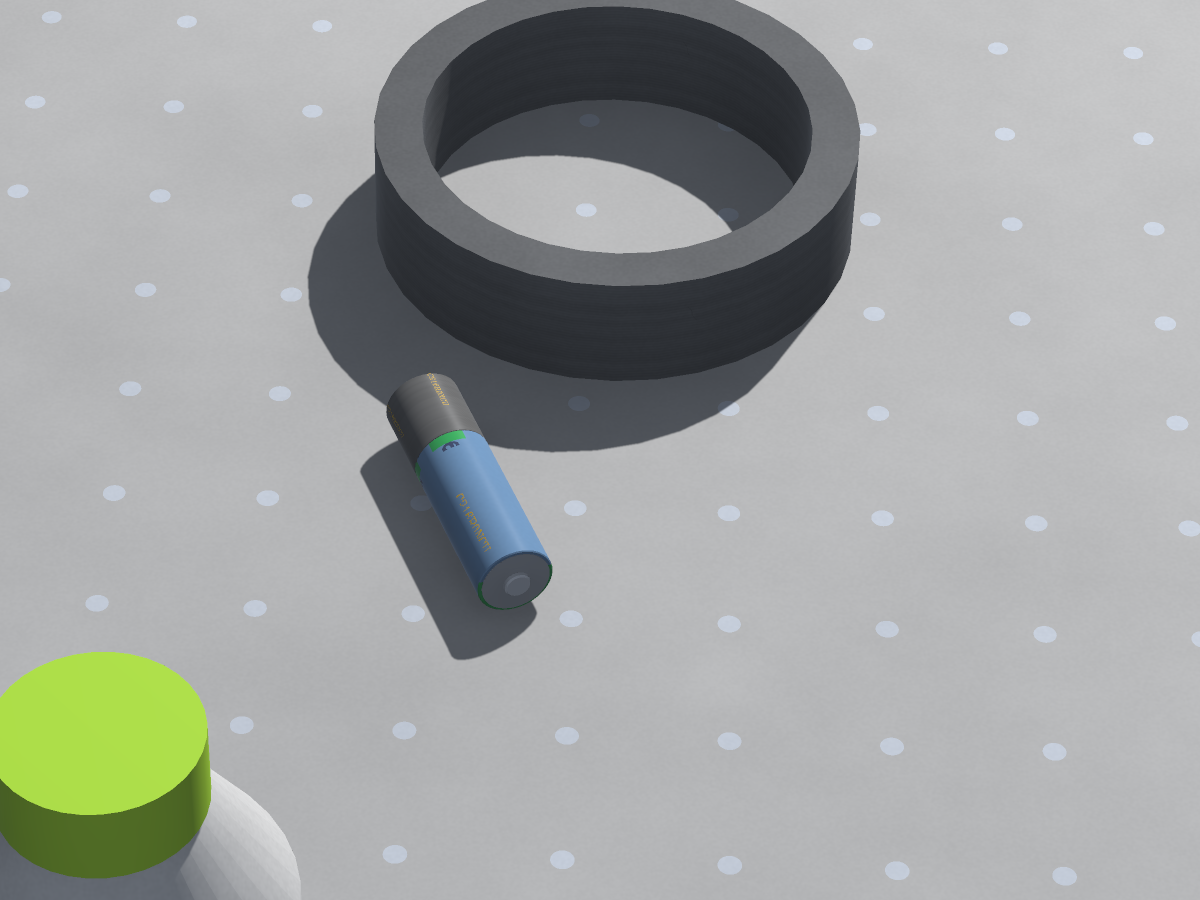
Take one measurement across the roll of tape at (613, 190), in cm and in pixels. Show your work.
Actual size ≈ 9.3 cm
Edge pixels: (375, 190), (855, 190)
Size in pixels = 855 - 375 = 480 px
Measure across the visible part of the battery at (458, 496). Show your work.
Actual size ≈ 1.4 cm
Edge pixels: (434, 509), (503, 473)
Size in pixels = √((503 - 434)² + (509 - 473)²) = 78 px
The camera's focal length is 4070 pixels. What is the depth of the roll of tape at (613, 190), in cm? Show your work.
Distance from the camera = focal length · actual size / size in pixels = 4070 · 9.3 / 480 = 78.9 cm
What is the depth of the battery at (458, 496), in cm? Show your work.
Distance from the camera = focal length · actual size / size in pixels = 4070 · 1.4 / 78 = 73.1 cm
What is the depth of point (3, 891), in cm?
55.7
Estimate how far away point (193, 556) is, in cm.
73.7
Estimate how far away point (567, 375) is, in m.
0.774
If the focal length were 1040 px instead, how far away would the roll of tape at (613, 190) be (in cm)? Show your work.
Distance from the camera = focal length · actual size / size in pixels = 1040 · 9.3 / 480 = 20.1 cm
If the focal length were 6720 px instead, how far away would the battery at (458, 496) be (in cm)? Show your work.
Distance from the camera = focal length · actual size / size in pixels = 6720 · 1.4 / 78 = 120.6 cm
